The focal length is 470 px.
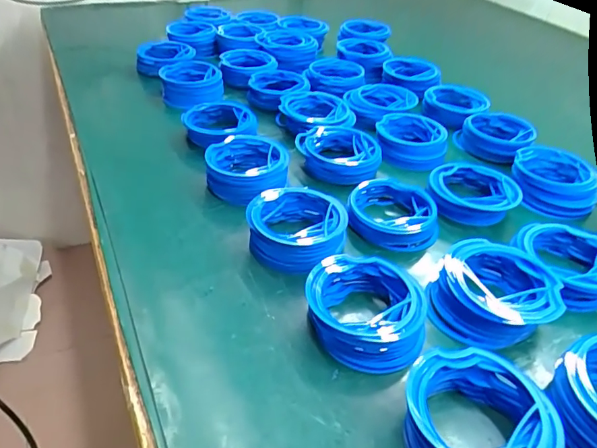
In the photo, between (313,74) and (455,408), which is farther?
(313,74)

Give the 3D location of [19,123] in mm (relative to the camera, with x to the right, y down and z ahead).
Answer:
(-764, -274, 1294)

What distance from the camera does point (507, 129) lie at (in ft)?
2.375

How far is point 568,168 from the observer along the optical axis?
2.002 feet

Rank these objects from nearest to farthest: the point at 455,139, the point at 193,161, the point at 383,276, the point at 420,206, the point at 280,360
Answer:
the point at 280,360 → the point at 383,276 → the point at 420,206 → the point at 193,161 → the point at 455,139

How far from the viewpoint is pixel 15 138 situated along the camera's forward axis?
4.374 feet

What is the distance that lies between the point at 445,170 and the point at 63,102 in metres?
0.575

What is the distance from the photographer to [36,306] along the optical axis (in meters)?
1.326

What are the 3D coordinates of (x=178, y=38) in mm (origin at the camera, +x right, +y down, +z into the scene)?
(-223, -346, 882)

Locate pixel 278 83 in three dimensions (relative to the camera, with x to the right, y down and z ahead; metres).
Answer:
(-0.033, -0.235, 0.794)

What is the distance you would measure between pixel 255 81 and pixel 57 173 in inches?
36.09

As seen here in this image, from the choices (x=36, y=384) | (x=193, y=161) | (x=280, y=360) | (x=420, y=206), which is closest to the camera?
(x=280, y=360)

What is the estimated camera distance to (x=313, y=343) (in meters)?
0.401

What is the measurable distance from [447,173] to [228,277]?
0.303 m

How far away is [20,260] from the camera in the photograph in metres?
1.389

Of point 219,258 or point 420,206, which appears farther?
point 420,206

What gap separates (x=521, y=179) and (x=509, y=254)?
19.7 centimetres

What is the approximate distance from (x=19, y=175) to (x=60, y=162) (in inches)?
5.18

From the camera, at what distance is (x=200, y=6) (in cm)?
108.7

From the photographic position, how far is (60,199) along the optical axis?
1.474 meters

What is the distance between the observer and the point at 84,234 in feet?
4.995

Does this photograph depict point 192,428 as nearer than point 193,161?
Yes

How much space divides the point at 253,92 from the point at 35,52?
2.101ft
